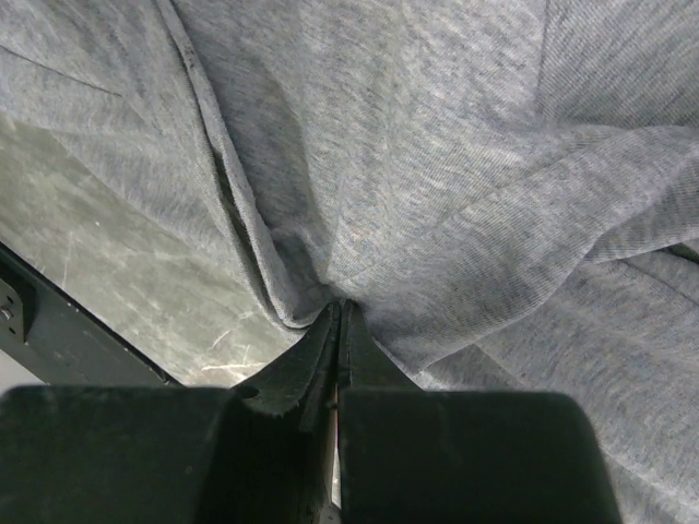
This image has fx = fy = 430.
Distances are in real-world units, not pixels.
**Calculate the distance from pixel (175,277) to pixel (679,177). Tell me briefly.**
Looks like 205 millimetres.

**Calculate the distance from pixel (380,281) to pixel (312,269). Tell me briefly.**
Looks like 35 millimetres.

**Calculate the distance from pixel (106,509) to pixel (676,119). Tell me briefly.**
Looks like 123 millimetres.

**I'd like the distance from the camera to pixel (175,277). Tell me briefly.**
Approximately 215 millimetres.

**how far away is pixel (679,177) from the camera in this shot
Tell me briefly.**
91 millimetres, roughly.

**From the camera, how far is pixel (312,269)? Tell me briefly.**
Pixel (312,269) sits about 155 millimetres away.

**How much distance separates the camera from pixel (676,119)? Tell me briefly.**
It's 97 millimetres away.

**distance camera pixel (106,509)
Tell me briefly.**
I'd say 29 millimetres.

